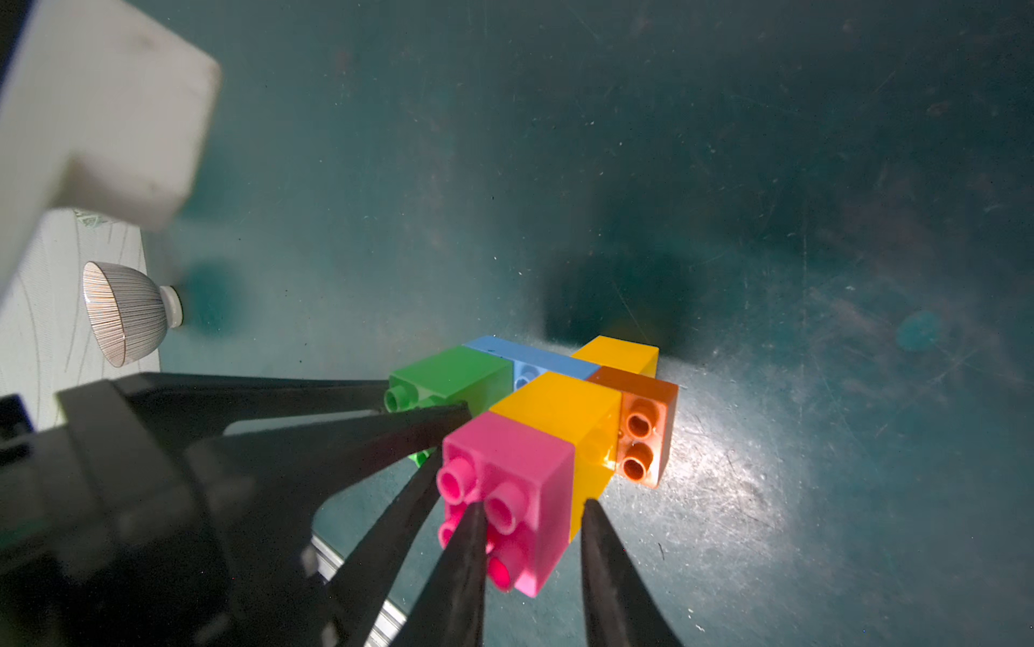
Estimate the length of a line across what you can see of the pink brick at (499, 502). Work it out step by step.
Physical span ~ 3.4 cm
Endpoints: (440, 492), (570, 514)
Span in pixels = sqrt((570 - 440)**2 + (514 - 492)**2) = 132 px
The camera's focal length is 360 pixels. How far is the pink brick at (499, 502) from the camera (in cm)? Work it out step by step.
Depth = focal length * physical span / span in pixels = 360 * 3.4 / 132 = 9.3 cm
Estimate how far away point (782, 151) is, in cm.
14.4
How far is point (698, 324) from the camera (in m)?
0.168
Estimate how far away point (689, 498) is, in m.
0.184
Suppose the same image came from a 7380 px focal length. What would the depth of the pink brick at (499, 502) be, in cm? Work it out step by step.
Depth = focal length * physical span / span in pixels = 7380 * 3.4 / 132 = 190.1 cm
